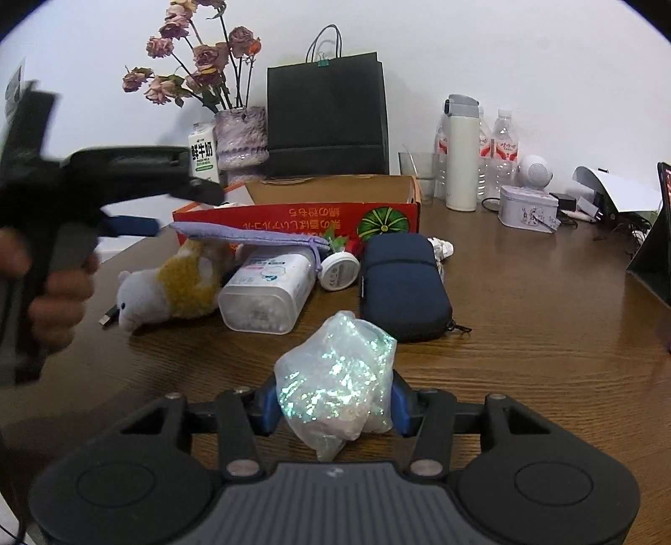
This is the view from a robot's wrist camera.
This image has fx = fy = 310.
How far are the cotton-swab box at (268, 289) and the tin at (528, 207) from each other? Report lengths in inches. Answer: The distance is about 18.0 inches.
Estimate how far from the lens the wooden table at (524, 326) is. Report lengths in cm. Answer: It's 23.2 centimetres away.
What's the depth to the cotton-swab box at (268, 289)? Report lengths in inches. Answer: The cotton-swab box at (268, 289) sits about 9.1 inches away.
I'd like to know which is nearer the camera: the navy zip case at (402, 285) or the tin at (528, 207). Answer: the navy zip case
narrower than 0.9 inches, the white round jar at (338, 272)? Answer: No
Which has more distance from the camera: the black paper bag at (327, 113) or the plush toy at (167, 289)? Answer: That's the black paper bag.
